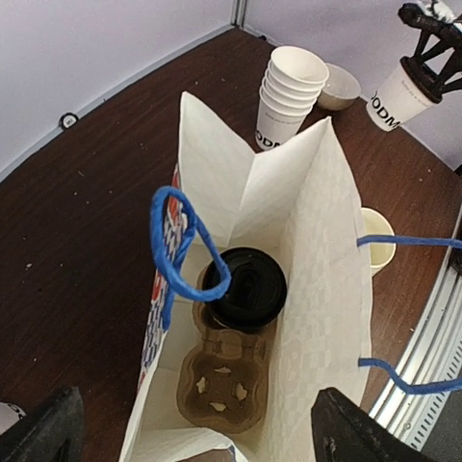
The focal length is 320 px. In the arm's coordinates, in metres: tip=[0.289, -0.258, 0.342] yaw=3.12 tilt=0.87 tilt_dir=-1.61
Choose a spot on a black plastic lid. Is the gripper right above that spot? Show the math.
Black plastic lid: pixel (254, 298)
Spot straight below the gripper: (191, 392)
Error right in the picture ≈ 0.064 m
Error up in the picture ≈ 0.095 m
Picture right, in the arm's axes = (cos(yaw), sin(yaw)) = (cos(3.12), sin(3.12)) = (-1.000, 0.022)
Picture up, in the arm's axes = (-sin(yaw), cos(yaw)) = (-0.022, -1.000)
Move = error right × picture right + error up × picture up = 0.064 × (-1.000, 0.022) + 0.095 × (-0.022, -1.000) = (-0.066, -0.094) m
New position = tip + move = (0.289, -0.258) + (-0.066, -0.094) = (0.223, -0.352) m
Length of the move = √((-0.066)² + (-0.094)²) = 0.115 m
Lined up (within 0.02 m)? 0.115 ≥ 0.02, so no
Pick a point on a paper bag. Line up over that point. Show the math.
Paper bag: pixel (286, 201)
Spot straight below the gripper: (191, 392)
Error right in the picture ≈ 0.090 m
Error up in the picture ≈ 0.177 m
Picture right, in the arm's axes = (cos(yaw), sin(yaw)) = (cos(3.12), sin(3.12)) = (-1.000, 0.022)
Picture up, in the arm's axes = (-sin(yaw), cos(yaw)) = (-0.022, -1.000)
Move = error right × picture right + error up × picture up = 0.090 × (-1.000, 0.022) + 0.177 × (-0.022, -1.000) = (-0.094, -0.175) m
New position = tip + move = (0.289, -0.258) + (-0.094, -0.175) = (0.195, -0.433) m
Length of the move = √((-0.094)² + (-0.175)²) = 0.199 m
Lined up to begin with (within 0.02 m)? 0.199 ≥ 0.02, so no
